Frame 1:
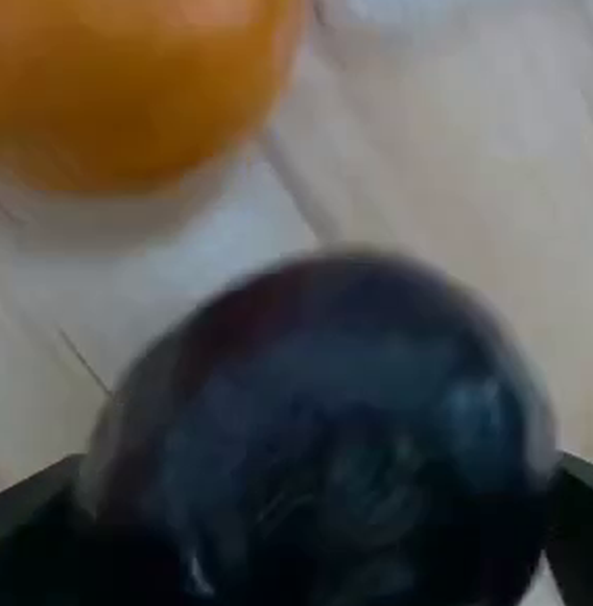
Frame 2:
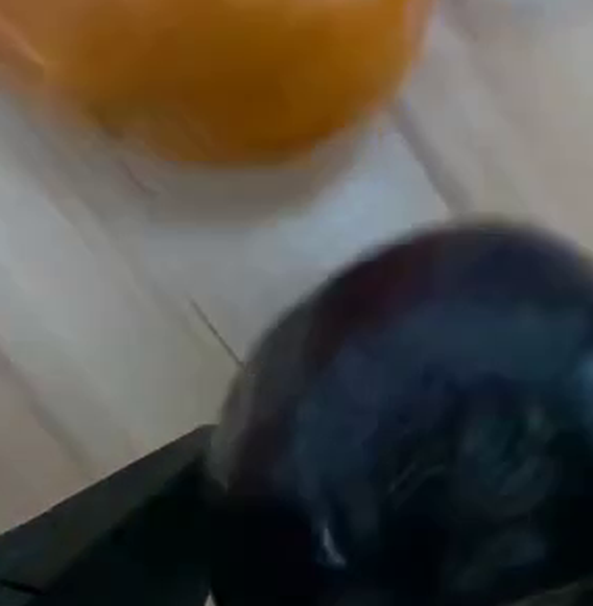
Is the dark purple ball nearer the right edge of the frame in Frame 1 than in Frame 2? No
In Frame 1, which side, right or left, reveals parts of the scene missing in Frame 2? Right
